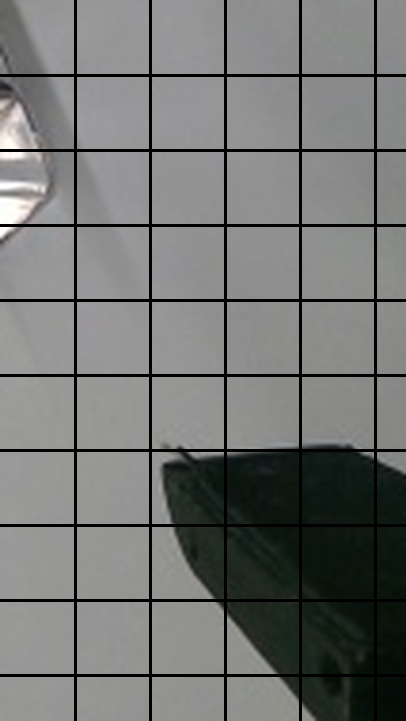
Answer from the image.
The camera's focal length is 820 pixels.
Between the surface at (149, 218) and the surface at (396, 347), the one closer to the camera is the surface at (396, 347).
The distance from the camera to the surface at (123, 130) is 27.0 cm.
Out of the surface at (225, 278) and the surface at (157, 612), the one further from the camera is the surface at (157, 612).
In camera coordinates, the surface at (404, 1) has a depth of 19.9 cm.
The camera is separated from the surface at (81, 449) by 30.2 cm.
